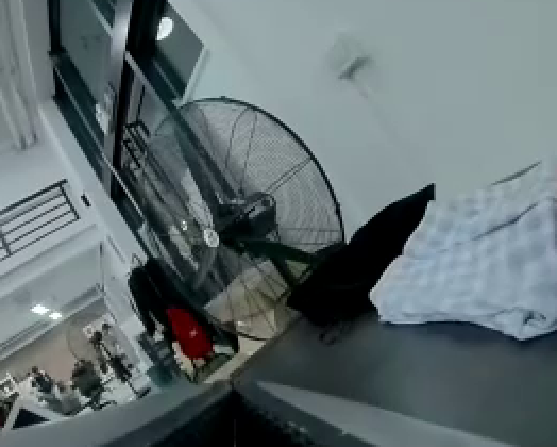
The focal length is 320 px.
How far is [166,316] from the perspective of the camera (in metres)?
3.20

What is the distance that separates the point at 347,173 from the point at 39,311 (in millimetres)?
5539

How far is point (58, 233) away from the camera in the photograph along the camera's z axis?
462.5 centimetres

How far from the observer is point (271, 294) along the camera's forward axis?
4.649ft

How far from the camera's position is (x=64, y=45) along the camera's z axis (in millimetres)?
3427

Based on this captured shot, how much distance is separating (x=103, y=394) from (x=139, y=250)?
224.7 cm

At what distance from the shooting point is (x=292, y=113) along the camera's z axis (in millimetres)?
1019

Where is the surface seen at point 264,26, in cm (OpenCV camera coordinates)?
(-3.1, -61.5, 91.9)

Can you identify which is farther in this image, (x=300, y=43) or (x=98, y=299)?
(x=98, y=299)

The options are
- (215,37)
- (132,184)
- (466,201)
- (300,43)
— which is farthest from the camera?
(132,184)

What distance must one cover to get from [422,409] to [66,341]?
18.726 feet

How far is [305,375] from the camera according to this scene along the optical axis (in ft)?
1.00

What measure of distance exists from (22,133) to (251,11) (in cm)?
572.6

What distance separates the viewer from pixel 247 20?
0.94m

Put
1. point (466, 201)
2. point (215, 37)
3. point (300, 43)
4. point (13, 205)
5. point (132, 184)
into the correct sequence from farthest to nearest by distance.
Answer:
point (13, 205) > point (132, 184) > point (215, 37) > point (300, 43) > point (466, 201)

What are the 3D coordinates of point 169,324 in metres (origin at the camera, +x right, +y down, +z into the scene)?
(-1.149, 1.081, 3.187)

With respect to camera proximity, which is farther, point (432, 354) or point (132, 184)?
point (132, 184)

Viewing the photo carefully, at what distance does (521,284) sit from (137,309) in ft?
11.96

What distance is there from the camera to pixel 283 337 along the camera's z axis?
452 millimetres

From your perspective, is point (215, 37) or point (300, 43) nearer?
point (300, 43)

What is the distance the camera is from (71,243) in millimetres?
4705

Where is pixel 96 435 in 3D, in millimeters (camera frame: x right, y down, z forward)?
(-41, 50, 59)

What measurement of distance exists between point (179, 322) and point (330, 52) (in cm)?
299.0
